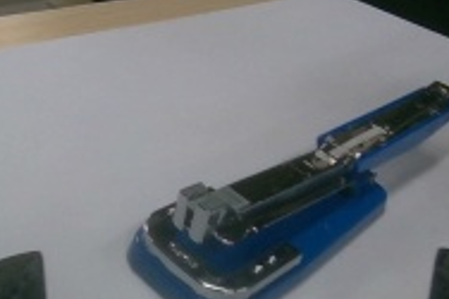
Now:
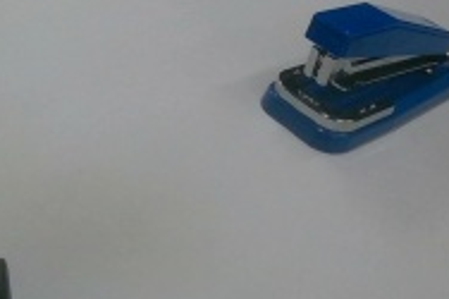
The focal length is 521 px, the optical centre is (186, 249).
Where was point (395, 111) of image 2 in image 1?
[304, 259]
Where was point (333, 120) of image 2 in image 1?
[217, 291]
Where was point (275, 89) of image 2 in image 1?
[143, 238]
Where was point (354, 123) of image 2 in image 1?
[248, 290]
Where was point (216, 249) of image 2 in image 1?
out of view
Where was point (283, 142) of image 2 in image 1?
out of view
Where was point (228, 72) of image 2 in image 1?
[87, 208]
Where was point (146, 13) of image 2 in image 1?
out of view
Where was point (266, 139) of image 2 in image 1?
out of view
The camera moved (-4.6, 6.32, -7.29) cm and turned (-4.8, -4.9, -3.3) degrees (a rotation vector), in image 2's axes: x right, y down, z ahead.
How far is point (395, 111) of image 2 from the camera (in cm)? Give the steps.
In image 1: (304, 259)
Lens distortion: small
Corrected for the turn = (304, 259) rotated by (4.8, 4.9, 3.3) degrees = (353, 223)
Disparity in y = 223 - 111 = 112 px
Pixels from centre = 223 - 249 = -26 px
Depth = (focal length · move down - pixels from centre · move ahead) / disparity = (521 · 6.32 - (-26) · (-7.29)) / 112 = (3292.72 - 189.54) / 112 = 3103.18 / 112 = 27.7 cm
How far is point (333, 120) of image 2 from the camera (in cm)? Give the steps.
In image 1: (217, 291)
Lens distortion: small
Corrected for the turn = (217, 291) rotated by (4.8, 4.9, 3.3) degrees = (261, 250)
Disparity in y = 250 - 120 = 130 px
Pixels from centre = 250 - 249 = 1 px
Depth = (focal length · move down - pixels from centre · move ahead) / disparity = (521 · 6.32 - 1 · (-7.29)) / 130 = (3292.72 - (-7.29)) / 130 = 3300.01 / 130 = 25.4 cm
